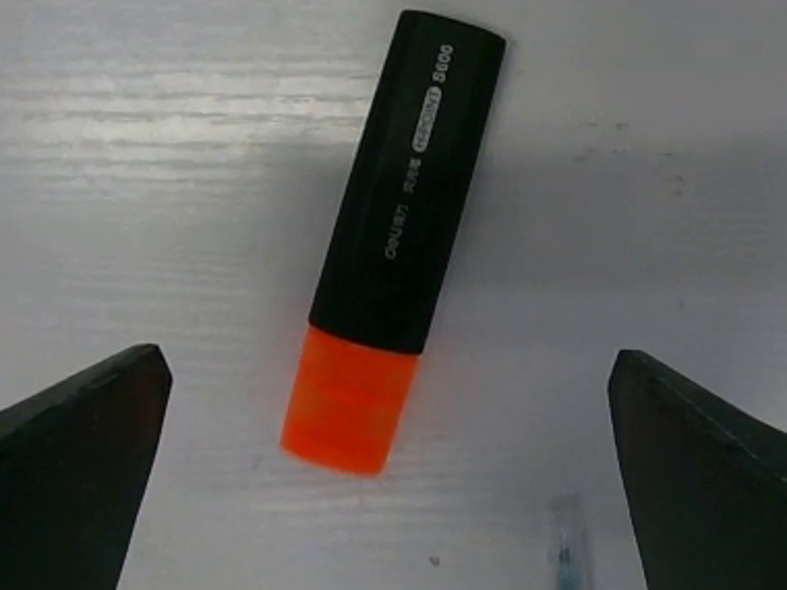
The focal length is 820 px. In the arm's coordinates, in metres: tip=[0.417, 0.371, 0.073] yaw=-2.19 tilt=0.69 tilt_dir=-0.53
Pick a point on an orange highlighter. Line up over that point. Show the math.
Orange highlighter: at (394, 226)
Going straight down, the gripper lands at: (402, 322)
Offset right in the image: about -0.002 m
Offset up in the image: about 0.022 m
Image right, in the arm's axes = (cos(yaw), sin(yaw)) = (cos(-2.19), sin(-2.19)) = (-0.580, -0.814)
Image up, in the arm's axes = (-sin(yaw), cos(yaw)) = (0.814, -0.580)
Move = offset right * image right + offset up * image up = -0.002 * (-0.580, -0.814) + 0.022 * (0.814, -0.580) = (0.019, -0.011) m
Goal = tip + move = (0.417, 0.371) + (0.019, -0.011) = (0.436, 0.360) m
Length of the move = sqrt(0.019^2 + (-0.011)^2) = 0.022 m
Lined up to begin with (within 0.02 m)? 0.022 >= 0.02, so no
